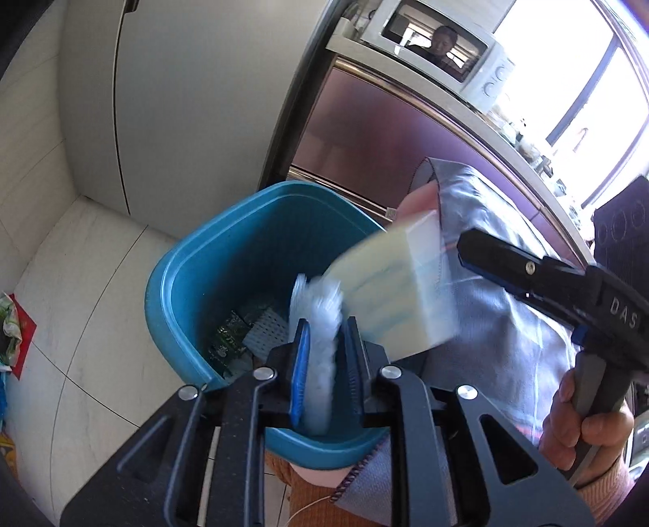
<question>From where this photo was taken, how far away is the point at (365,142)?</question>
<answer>The point at (365,142) sits about 0.552 m away.</answer>
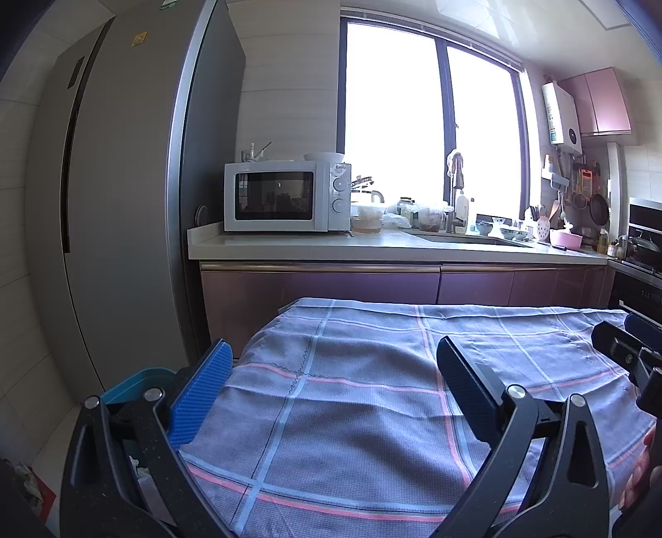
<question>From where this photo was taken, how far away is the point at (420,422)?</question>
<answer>The point at (420,422) sits about 0.207 m away.</answer>
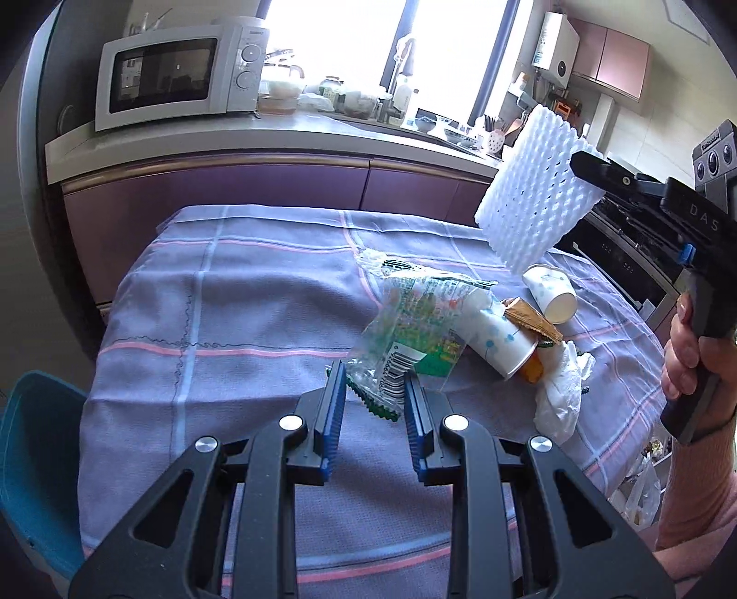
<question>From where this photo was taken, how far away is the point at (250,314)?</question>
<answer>The point at (250,314) sits about 0.214 m away.</answer>
